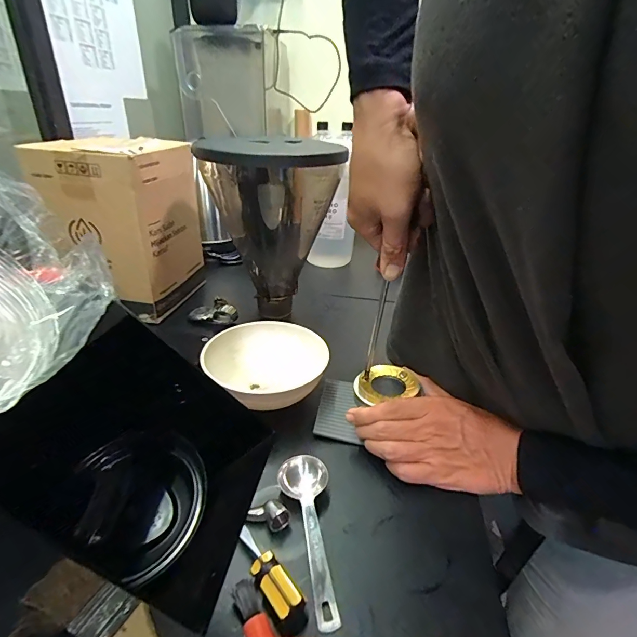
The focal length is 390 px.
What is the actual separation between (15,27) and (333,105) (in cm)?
69.3

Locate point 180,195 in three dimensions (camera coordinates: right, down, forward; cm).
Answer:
(-21.7, -19.3, 61.2)

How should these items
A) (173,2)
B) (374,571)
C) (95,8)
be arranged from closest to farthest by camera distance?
(374,571)
(95,8)
(173,2)

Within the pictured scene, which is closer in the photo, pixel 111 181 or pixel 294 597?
pixel 294 597

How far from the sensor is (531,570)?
1.465 ft

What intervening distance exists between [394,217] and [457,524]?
0.864 ft

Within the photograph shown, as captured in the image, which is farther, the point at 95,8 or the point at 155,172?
the point at 95,8

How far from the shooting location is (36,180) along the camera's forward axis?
1.711 ft

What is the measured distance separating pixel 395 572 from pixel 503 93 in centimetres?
31.9

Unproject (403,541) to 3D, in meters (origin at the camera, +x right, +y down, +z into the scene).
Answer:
(0.069, 0.182, 0.318)

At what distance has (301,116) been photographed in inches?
41.97

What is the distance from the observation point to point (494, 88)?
0.169 meters

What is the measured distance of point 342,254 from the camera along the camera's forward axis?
856 millimetres

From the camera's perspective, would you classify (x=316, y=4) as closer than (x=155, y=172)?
No

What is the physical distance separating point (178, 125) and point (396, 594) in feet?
3.759

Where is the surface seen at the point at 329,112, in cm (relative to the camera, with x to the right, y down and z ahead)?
(2.8, -54.9, 104.0)

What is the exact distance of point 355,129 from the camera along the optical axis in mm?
301

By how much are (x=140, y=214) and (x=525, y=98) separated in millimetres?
491

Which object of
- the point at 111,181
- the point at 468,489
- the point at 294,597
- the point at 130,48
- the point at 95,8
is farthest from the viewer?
the point at 130,48

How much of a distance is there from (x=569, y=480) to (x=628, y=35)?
0.332 m

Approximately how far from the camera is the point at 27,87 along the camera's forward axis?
595mm

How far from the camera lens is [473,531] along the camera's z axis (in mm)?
327

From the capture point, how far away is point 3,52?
559 mm
